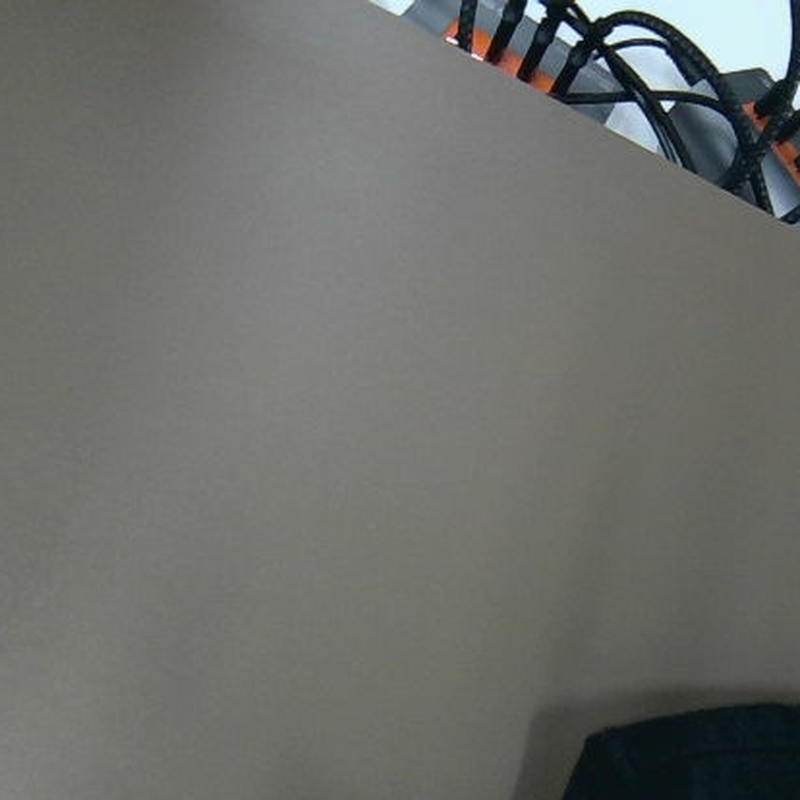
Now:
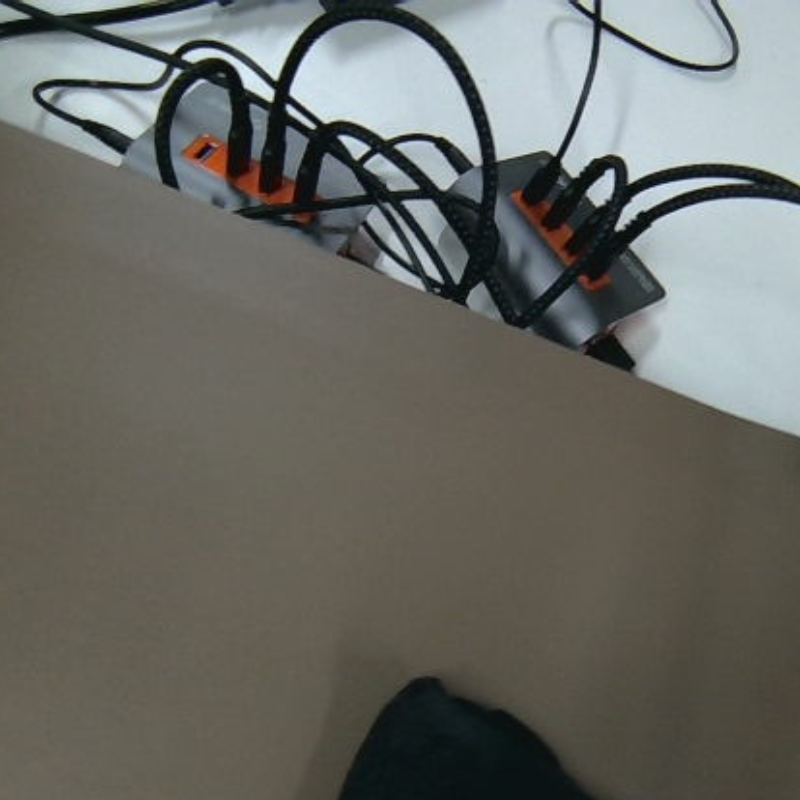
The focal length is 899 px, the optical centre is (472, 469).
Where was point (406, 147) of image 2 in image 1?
[633, 52]
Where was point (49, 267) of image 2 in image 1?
[377, 130]
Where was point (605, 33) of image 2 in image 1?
out of view
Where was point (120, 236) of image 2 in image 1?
[440, 105]
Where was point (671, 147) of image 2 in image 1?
out of view
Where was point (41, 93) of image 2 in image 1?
out of view
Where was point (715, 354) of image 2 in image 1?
out of view
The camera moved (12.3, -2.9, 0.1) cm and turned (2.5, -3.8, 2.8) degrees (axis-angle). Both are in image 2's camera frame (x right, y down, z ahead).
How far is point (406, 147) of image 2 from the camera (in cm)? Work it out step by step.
Match in image 1: (633, 52)
Lens distortion: small
Corrected for the turn = (633, 52) rotated by (-2.5, 3.8, -2.8) degrees = (672, 85)
Parallax in x = 672 - 406 = 266 px
Pixels from centre = 672 - 472 = 200 px
Depth = (focal length × move right - pixels from centre × move ahead) / parallax = (899 × 12.3 - 200 × 0.1) / 266 = (11057.7 - 20) / 266 = 11037.7 / 266 = 41.5 cm
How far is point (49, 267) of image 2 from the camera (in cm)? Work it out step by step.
Match in image 1: (377, 130)
Lens distortion: small
Corrected for the turn = (377, 130) rotated by (-2.5, 3.8, -2.8) degrees = (423, 179)
Parallax in x = 423 - 49 = 374 px
Pixels from centre = 423 - 472 = -49 px
Depth = (focal length × move right - pixels from centre × move ahead) / parallax = (899 × 12.3 - (-49) × 0.1) / 374 = (11057.7 - (-4.9)) / 374 = 11062.6 / 374 = 29.6 cm
